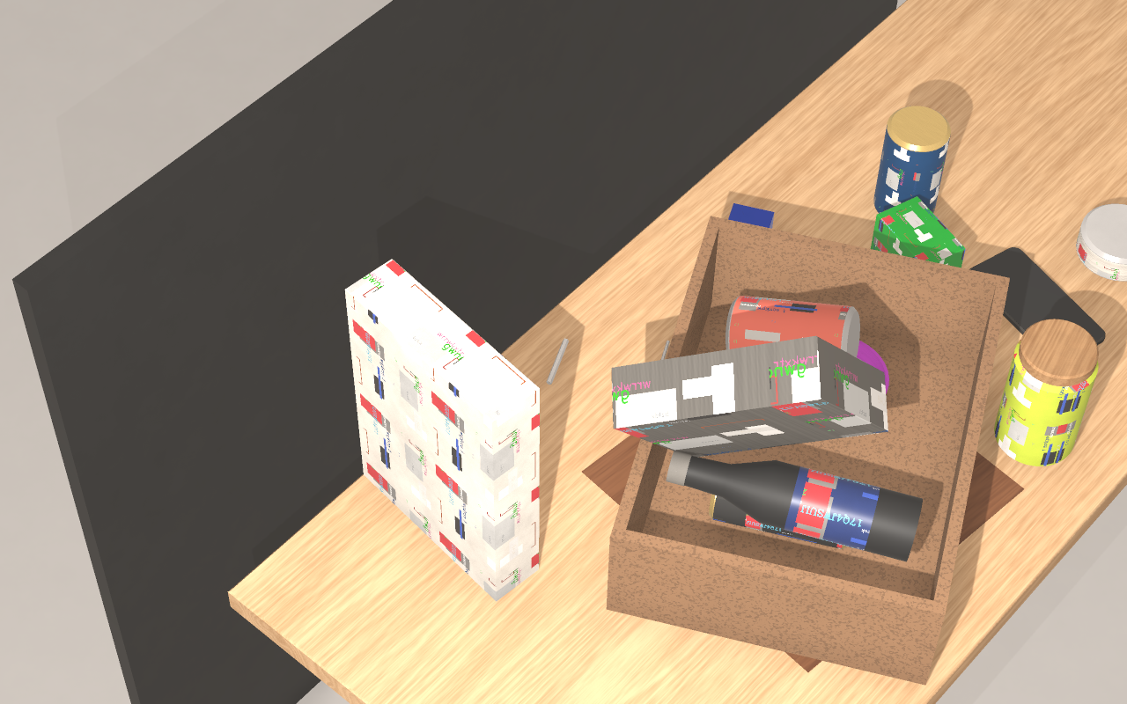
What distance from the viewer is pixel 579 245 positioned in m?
2.723

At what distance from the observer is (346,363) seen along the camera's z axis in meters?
2.425

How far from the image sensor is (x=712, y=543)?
2106 mm

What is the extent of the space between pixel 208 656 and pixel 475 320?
496 millimetres

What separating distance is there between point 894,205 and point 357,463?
2.270ft

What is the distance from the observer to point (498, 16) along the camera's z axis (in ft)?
7.497

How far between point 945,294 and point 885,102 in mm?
369

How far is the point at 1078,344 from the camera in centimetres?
208.4

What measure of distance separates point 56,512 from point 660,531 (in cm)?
115.2

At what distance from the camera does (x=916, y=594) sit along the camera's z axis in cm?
207.2

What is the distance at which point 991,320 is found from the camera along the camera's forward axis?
213.0cm

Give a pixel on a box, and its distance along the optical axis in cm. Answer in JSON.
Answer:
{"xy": [750, 398], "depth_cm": 189.9}

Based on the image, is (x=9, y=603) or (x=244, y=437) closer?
(x=244, y=437)

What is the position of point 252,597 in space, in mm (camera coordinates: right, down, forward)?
(-290, 229, 2065)

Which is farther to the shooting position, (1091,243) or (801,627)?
(1091,243)

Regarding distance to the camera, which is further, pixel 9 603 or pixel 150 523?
pixel 9 603

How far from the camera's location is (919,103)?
2483mm

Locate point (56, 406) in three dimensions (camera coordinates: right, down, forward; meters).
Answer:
(-0.469, 0.050, 2.050)
